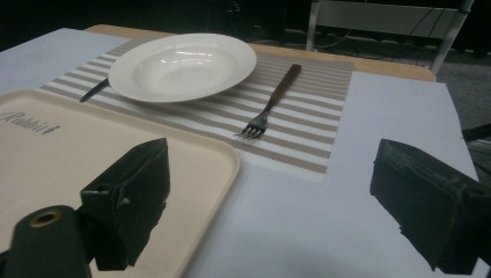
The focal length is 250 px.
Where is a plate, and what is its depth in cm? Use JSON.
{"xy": [181, 67], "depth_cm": 41.4}
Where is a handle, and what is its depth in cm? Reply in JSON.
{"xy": [291, 77], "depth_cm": 37.9}
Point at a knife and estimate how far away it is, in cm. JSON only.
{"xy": [86, 95], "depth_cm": 37.4}
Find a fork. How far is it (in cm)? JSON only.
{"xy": [255, 130], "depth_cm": 30.3}
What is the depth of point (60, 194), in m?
0.243
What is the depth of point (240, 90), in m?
0.371
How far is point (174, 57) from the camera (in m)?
0.427
